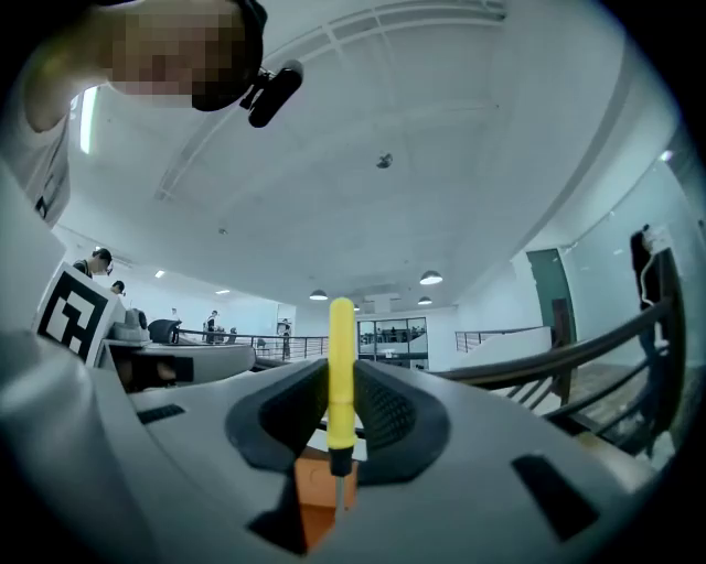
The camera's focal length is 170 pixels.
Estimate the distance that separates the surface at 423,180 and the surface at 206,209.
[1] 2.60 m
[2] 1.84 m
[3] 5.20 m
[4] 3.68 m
[4] 3.68 m
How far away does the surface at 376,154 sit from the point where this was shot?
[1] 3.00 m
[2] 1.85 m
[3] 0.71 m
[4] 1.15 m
[2] 1.85 m
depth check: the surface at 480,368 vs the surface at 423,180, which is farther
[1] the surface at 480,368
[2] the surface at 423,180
[2] the surface at 423,180
